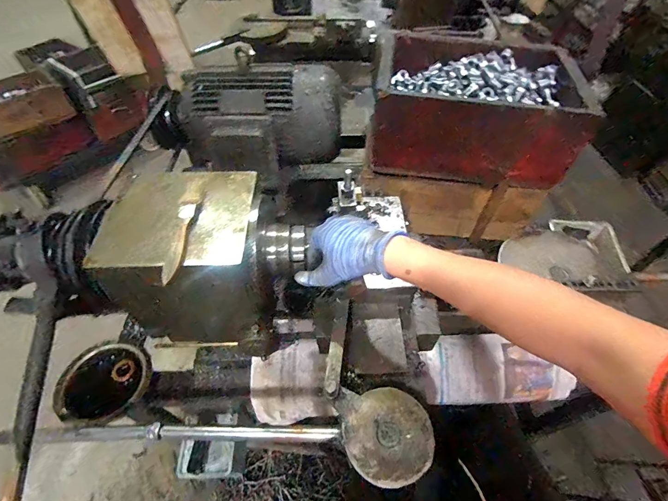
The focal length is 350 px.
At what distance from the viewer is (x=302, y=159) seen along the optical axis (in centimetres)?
70.1

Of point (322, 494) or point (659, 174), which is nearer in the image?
point (659, 174)

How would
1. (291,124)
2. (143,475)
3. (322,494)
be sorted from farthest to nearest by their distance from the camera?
(143,475) → (322,494) → (291,124)

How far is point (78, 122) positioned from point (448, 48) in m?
1.882

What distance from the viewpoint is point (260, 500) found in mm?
1015

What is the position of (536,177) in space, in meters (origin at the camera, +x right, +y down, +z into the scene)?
(0.368, -0.131, 0.620)

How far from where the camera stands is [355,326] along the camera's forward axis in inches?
18.72

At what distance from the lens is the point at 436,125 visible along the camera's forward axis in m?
0.603

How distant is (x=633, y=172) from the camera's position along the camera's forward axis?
2.218 ft

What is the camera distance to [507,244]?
59.8 centimetres

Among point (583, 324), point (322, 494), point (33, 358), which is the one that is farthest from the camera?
point (322, 494)

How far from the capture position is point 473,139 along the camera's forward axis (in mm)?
607

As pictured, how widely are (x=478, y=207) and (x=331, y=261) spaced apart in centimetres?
43.7

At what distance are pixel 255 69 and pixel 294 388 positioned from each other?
1.941 ft

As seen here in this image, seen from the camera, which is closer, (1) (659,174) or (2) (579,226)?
(1) (659,174)

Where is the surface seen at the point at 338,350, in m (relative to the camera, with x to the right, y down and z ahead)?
(0.006, 0.129, 0.445)

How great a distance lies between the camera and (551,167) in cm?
59.6

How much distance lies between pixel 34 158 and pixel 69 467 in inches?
58.45

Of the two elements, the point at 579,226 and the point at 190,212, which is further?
the point at 579,226

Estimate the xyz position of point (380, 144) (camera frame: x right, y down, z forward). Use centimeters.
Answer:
(8.7, -19.5, 63.8)

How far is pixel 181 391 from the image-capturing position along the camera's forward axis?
1.962ft

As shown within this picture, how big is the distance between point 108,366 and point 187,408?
14.6 centimetres

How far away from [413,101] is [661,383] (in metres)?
0.499
